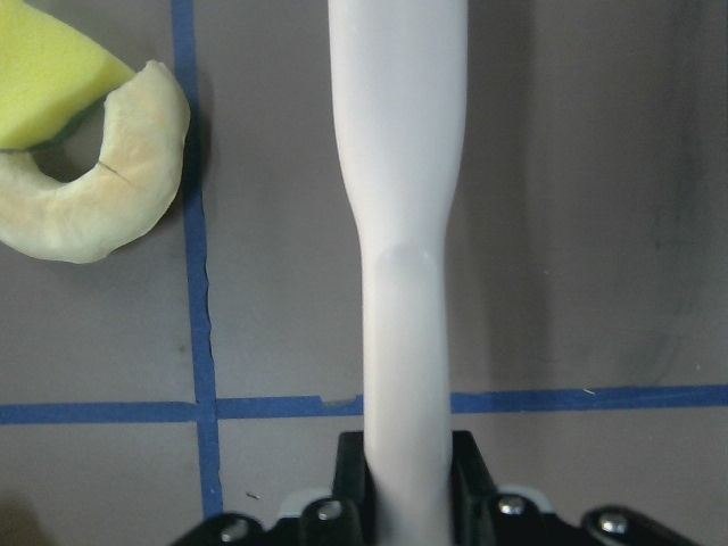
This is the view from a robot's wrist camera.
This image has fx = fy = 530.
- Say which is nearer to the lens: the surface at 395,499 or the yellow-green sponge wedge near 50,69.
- Between the surface at 395,499 and the yellow-green sponge wedge near 50,69, the one that comes first in depth is the surface at 395,499.
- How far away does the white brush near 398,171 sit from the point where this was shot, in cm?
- The distance between the lens and the white brush near 398,171 is 14.5 cm.
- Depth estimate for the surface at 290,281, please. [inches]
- The depth of the surface at 290,281 is 9.5 in.
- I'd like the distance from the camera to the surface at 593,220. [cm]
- The range from the camera to the surface at 593,220 is 23.2 cm.
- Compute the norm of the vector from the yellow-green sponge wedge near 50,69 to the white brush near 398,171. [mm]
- The segment joining the yellow-green sponge wedge near 50,69 and the white brush near 398,171 has a length of 166 mm.
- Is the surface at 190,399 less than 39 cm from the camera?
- Yep.
